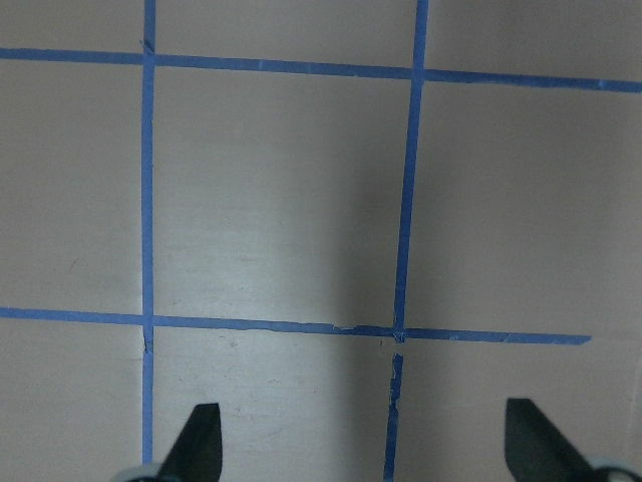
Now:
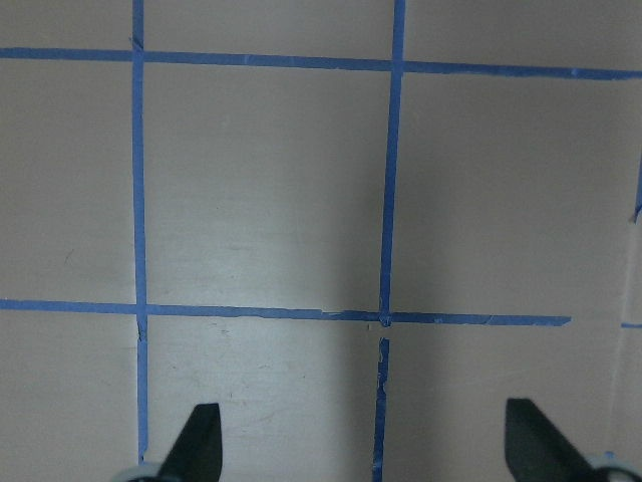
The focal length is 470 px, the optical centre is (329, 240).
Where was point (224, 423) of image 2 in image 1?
[230, 438]
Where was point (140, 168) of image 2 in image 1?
[149, 175]
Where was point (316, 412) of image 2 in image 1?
[325, 428]
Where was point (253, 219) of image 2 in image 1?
[265, 230]
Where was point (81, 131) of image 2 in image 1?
[89, 135]
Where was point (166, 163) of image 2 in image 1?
[175, 170]
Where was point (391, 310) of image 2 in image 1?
[406, 326]
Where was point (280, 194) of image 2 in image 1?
[293, 204]
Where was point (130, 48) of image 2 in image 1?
[141, 51]
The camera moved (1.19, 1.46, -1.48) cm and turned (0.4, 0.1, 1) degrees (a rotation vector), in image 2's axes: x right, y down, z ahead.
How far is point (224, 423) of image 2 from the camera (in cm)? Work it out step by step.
Same point in image 1: (230, 438)
Lens distortion: small
Without the rotation = (230, 438) rotated by (-0.4, -0.1, -1) degrees = (232, 444)
Shift in y = 444 - 423 = 21 px
Pixels from centre = 444 - 240 = 204 px
Depth = (focal length · move down - pixels from centre · move ahead) / shift = (470 · 1.46 - 204 · (-1.48)) / 21 = (686.2 - (-301.92)) / 21 = 988.12 / 21 = 47.1 cm
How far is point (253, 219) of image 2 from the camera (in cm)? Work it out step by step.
Same point in image 1: (265, 230)
Lens distortion: small
Without the rotation = (265, 230) rotated by (-0.4, -0.1, -1) degrees = (264, 234)
Shift in y = 234 - 219 = 15 px
Pixels from centre = 234 - 240 = -6 px
Depth = (focal length · move down - pixels from centre · move ahead) / shift = (470 · 1.46 - (-6) · (-1.48)) / 15 = (686.2 - 8.88) / 15 = 677.32 / 15 = 45.2 cm
